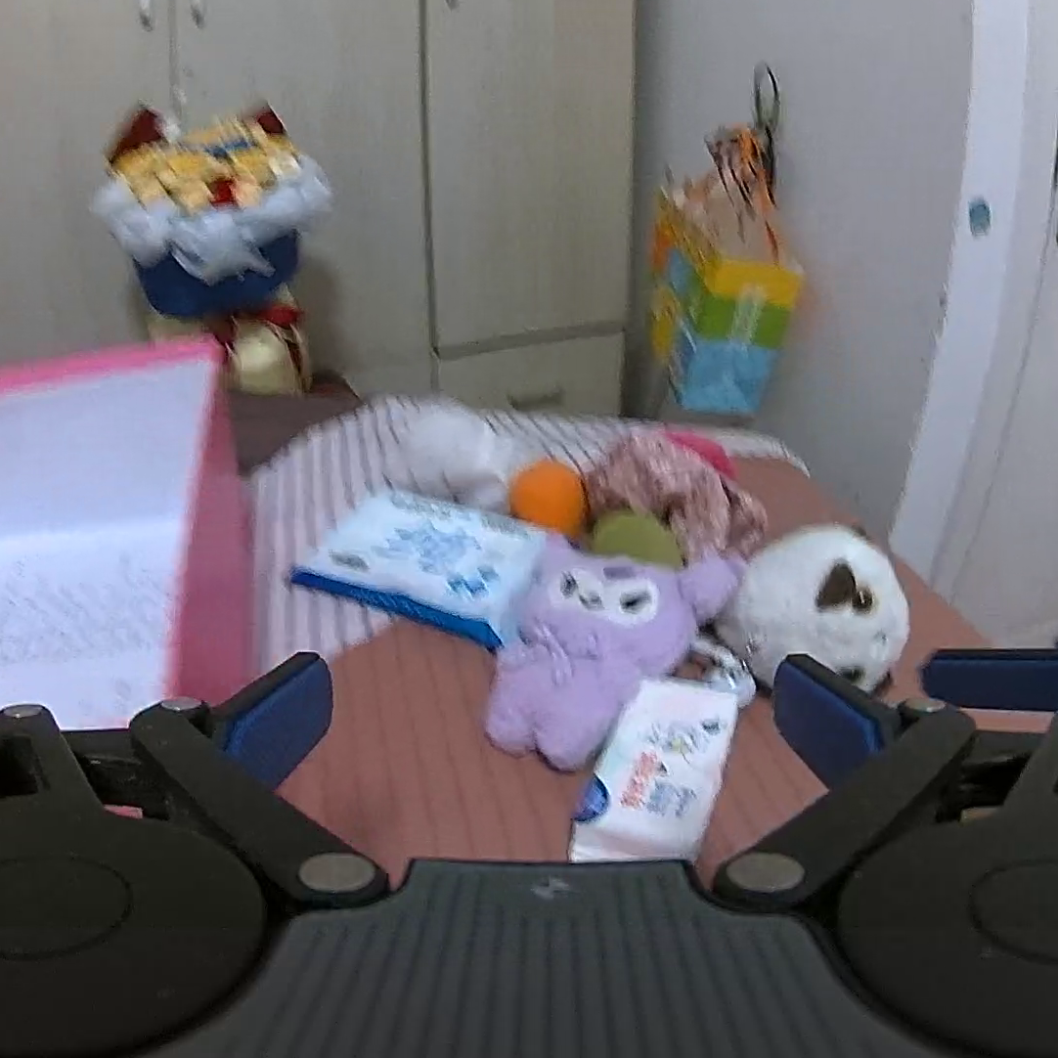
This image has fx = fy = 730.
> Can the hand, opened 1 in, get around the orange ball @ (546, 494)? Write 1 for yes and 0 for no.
0
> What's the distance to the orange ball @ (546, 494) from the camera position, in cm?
38 cm
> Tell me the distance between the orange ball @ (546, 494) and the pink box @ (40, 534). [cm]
31 cm
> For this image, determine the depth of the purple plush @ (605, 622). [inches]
11 in
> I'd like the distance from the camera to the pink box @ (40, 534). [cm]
37 cm
